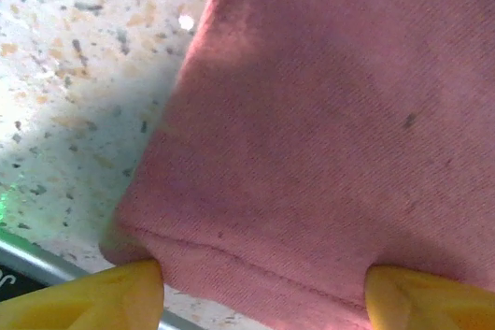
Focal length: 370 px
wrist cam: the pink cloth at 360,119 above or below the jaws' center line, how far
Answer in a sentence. In the tool frame, the up-or-down offset from the tool line to the pink cloth at 360,119 is 4.7 centimetres up.
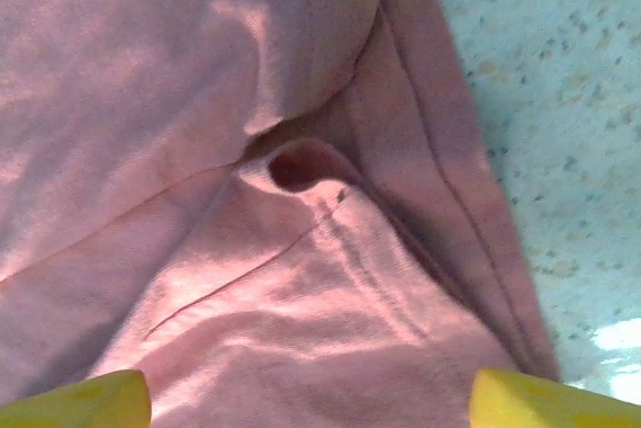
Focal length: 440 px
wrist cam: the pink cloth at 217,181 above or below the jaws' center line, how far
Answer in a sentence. In the tool frame, the up-or-down offset from the tool line to the pink cloth at 217,181 is 2.1 centimetres up.
